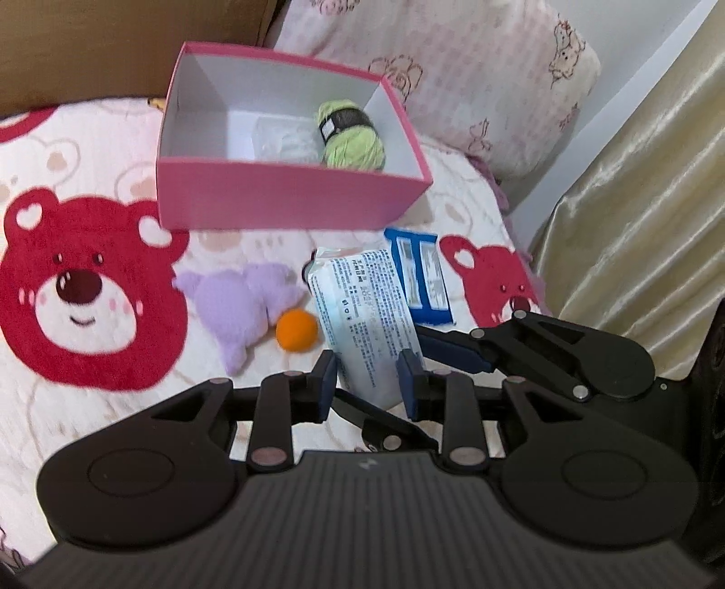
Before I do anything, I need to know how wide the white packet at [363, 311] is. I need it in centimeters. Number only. 4.4
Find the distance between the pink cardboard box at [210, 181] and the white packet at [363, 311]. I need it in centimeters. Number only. 20.0
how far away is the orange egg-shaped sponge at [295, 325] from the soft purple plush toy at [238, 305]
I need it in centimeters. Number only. 5.7
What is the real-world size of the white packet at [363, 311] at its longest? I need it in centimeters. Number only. 8.0
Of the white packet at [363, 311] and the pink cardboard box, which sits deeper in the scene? pink cardboard box
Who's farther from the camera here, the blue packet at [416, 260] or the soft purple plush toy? blue packet
